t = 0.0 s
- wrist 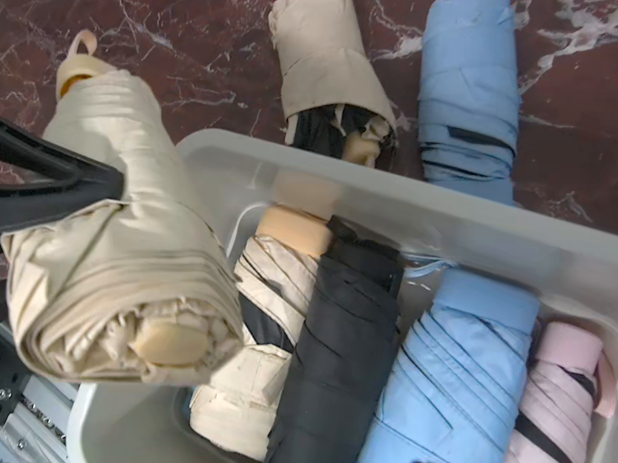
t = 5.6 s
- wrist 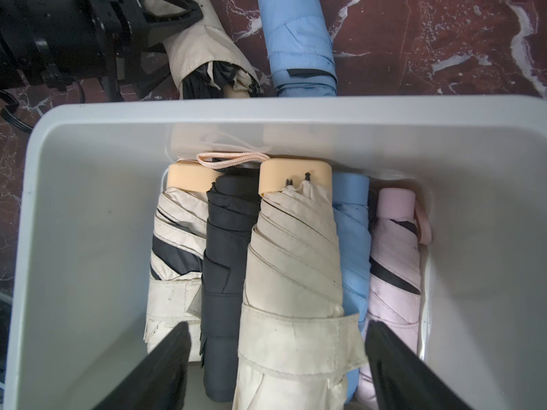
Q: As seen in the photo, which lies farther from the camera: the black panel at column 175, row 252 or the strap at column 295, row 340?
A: Farther: the black panel
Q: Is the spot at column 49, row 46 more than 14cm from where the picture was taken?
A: Yep.
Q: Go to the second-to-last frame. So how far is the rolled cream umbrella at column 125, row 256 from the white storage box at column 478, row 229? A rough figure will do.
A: Close to 17cm.
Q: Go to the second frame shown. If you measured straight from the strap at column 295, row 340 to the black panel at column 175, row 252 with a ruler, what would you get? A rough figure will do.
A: Estimated: 12cm.
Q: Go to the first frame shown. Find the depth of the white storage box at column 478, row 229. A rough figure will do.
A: 23cm.
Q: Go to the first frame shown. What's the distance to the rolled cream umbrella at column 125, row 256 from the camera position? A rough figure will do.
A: It's roughly 12cm from the lens.
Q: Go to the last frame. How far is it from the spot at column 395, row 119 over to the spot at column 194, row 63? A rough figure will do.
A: ~20cm
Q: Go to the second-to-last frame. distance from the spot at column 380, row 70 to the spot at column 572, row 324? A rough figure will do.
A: I get 23cm.
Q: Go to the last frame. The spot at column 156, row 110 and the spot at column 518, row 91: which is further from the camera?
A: the spot at column 518, row 91
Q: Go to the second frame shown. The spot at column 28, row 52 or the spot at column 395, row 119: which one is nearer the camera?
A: The spot at column 395, row 119 is closest.
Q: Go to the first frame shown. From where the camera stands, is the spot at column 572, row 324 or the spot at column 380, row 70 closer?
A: That would be the spot at column 572, row 324.
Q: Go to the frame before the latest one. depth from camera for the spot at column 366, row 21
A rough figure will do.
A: About 42cm.
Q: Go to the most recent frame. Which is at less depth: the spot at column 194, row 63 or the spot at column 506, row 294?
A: Closer: the spot at column 506, row 294
